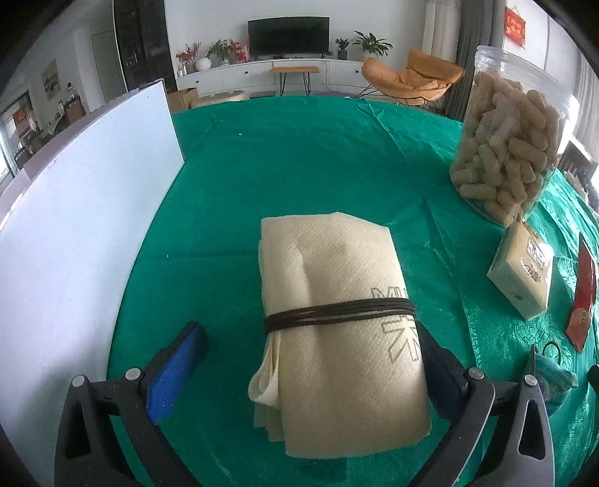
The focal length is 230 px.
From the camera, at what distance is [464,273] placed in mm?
136

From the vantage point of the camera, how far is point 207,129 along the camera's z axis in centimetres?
27.7

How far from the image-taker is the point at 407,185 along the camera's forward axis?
0.193 meters

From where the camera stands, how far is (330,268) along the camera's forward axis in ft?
0.284

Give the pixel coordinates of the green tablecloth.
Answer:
(300, 168)

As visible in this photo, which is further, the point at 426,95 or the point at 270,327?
the point at 426,95

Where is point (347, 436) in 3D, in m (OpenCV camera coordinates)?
(0.015, 0.058, 0.057)

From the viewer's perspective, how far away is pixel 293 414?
65mm

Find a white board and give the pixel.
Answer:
(75, 224)

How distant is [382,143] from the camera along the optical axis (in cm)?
24.3

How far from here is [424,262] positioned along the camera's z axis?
0.465 ft

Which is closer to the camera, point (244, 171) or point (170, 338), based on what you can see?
point (170, 338)

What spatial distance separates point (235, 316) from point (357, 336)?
0.244 ft

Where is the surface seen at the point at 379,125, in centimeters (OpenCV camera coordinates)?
(11.0, -19.0, 28.1)

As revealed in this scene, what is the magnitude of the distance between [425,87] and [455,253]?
174.2cm

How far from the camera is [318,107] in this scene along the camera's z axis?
12.62 inches

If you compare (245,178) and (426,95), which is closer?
(245,178)

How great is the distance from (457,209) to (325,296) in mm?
175

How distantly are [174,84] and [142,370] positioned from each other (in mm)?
3245
